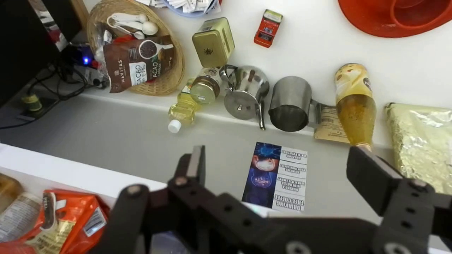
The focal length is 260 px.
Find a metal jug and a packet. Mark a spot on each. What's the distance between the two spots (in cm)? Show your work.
Metal jug: at (248, 83), depth: about 65.3 cm
Packet: at (138, 58), depth: about 67.6 cm
Offset across the image: about 29.3 cm
Depth offset = 67.6 - 65.3 = 2.3 cm
Total distance = sqrt(offset across the image^2 + depth offset^2) = sqrt(29.3^2 + 2.3^2) = 29.4 cm
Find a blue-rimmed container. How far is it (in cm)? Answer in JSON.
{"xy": [198, 13], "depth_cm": 59.0}
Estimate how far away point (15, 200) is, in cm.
42.2
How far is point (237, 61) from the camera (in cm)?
72.4
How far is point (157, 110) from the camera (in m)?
0.80
